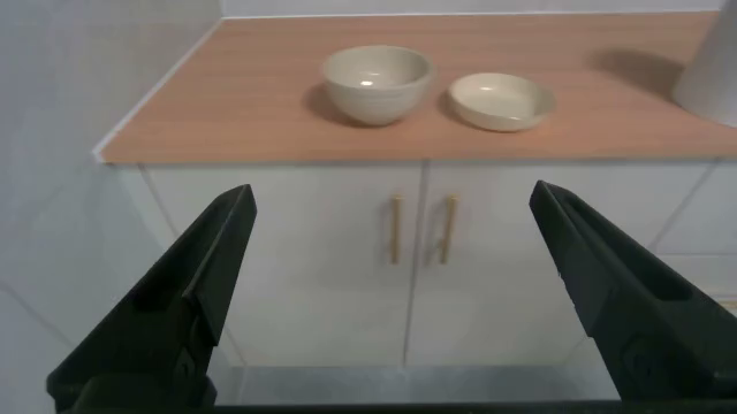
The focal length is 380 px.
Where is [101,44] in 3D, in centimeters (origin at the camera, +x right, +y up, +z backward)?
(-34.3, 21.6, -47.7)

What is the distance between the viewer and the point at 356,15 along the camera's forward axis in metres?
0.89

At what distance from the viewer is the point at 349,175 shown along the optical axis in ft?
1.67

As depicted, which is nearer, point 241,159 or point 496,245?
point 241,159

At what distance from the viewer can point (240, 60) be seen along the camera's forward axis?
702mm

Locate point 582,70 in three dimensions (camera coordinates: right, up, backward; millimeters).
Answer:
(392, 257, -676)

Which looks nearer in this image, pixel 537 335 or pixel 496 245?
pixel 496 245

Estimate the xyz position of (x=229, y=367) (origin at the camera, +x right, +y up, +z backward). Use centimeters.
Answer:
(-34.1, -38.7, -92.0)

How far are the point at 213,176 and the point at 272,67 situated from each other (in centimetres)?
27.9

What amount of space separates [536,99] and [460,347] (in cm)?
60.5

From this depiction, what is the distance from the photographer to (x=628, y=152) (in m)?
0.47

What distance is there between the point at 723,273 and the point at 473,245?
1.633 feet

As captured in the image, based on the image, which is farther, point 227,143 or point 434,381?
point 434,381

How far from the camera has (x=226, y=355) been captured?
898 mm

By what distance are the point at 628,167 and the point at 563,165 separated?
0.09 m

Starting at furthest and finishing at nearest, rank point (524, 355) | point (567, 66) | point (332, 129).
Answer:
point (524, 355), point (567, 66), point (332, 129)

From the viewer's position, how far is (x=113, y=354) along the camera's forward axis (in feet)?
0.22

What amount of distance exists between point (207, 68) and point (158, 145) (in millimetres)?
264

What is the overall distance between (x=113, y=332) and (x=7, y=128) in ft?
1.42

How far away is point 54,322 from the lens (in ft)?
1.36

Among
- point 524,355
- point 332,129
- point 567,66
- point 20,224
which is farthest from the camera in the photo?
point 524,355

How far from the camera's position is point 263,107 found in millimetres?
553

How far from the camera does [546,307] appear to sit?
754mm
